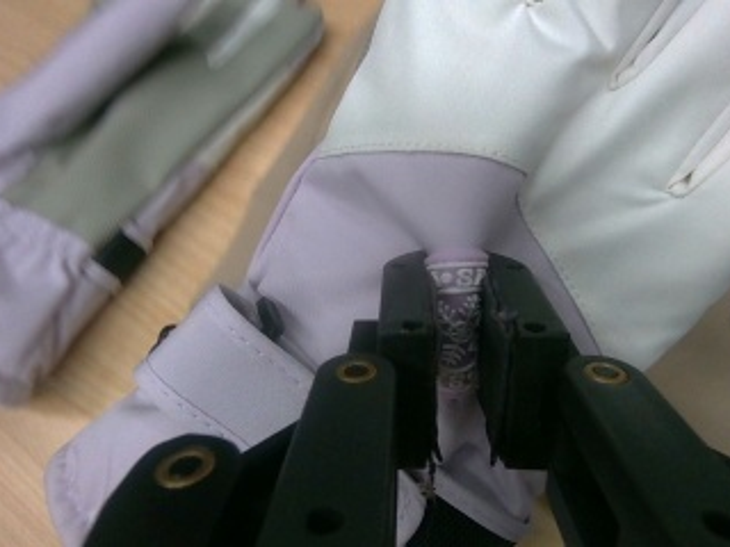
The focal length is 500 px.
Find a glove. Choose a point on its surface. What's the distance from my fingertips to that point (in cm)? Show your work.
Where the fingertips would meet: pixel (442, 302), depth ≈ 11.2 cm
Glove: pixel (67, 169), depth ≈ 19.7 cm
Forward = object depth - fingertip depth = 19.7 - 11.2 = 8.5 cm
Right of the fingertips ≈ -14.3 cm
Down from the fingertips ≈ -4.8 cm
Straight-line distance = √(forward² + right² + down²) = √(8.5² + (-14.3)² + (-4.8)²) = 17.3 cm
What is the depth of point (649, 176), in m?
0.121
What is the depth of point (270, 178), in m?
0.223
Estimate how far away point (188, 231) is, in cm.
21.5
